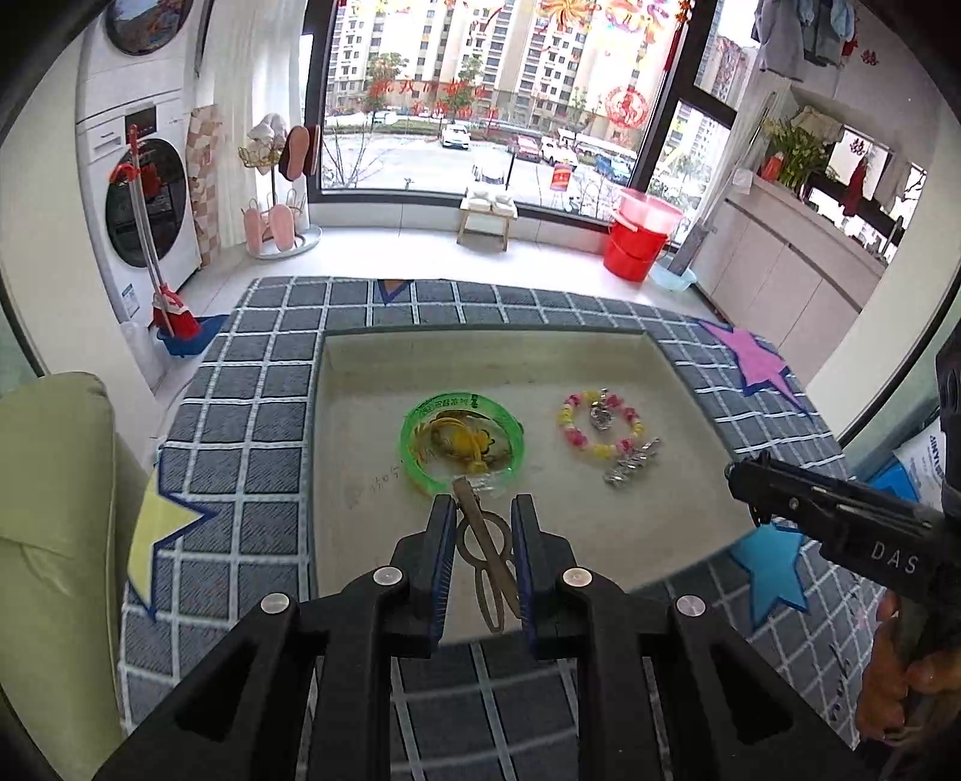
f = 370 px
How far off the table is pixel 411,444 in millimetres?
17 mm.
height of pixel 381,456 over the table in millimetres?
0 mm.
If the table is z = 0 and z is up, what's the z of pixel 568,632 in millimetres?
124 mm.
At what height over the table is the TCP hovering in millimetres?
78 mm.
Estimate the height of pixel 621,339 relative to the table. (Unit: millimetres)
24 mm.
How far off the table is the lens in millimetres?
198 mm.
